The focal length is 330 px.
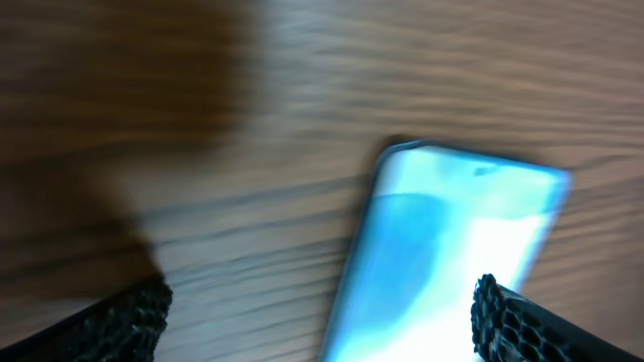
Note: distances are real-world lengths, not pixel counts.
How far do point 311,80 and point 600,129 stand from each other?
120 mm

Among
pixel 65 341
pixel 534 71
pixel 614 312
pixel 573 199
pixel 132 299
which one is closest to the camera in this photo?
pixel 65 341

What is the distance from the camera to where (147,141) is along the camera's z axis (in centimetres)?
8.2

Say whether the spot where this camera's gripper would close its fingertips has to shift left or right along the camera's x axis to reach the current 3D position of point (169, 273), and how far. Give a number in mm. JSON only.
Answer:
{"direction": "left", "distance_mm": 45}

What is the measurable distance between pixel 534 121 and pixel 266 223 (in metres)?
0.101

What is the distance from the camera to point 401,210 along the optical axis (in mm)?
108

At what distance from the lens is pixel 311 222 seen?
0.105 meters

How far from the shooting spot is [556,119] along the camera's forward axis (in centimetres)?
12.0

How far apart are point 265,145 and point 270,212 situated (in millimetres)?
21

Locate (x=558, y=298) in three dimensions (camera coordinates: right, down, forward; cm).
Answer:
(12.0, 5.9, 16.4)

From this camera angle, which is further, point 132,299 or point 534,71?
point 534,71

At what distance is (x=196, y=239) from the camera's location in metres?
0.095

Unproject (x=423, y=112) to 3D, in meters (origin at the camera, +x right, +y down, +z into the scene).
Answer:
(0.031, -0.022, 0.102)

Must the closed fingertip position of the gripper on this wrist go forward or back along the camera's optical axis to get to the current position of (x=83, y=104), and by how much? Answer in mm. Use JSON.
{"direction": "back", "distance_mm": 21}

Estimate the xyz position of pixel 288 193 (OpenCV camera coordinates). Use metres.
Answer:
(-0.010, 0.004, 0.099)

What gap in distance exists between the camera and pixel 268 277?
0.353ft

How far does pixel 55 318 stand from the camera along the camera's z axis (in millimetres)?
91

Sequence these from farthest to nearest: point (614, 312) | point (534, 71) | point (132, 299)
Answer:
point (614, 312) → point (534, 71) → point (132, 299)

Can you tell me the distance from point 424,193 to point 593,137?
0.081 meters

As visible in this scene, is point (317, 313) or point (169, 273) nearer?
point (169, 273)

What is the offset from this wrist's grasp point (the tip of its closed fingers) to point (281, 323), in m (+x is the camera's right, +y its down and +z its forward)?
(-0.014, 0.017, 0.021)

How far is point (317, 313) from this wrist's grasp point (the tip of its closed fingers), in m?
0.028

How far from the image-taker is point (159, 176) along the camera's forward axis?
8.6cm

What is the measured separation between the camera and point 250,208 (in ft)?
0.318

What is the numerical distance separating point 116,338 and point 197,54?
7.1 centimetres

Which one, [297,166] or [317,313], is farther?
[317,313]
